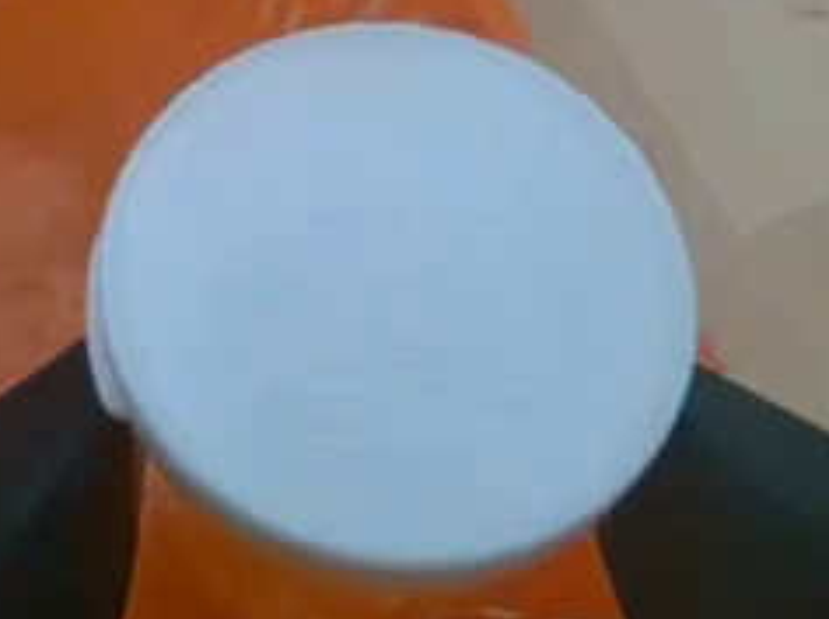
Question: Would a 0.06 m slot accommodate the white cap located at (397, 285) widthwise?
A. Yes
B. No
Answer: A

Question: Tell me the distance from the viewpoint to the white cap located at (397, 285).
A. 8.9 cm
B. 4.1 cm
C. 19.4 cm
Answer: A

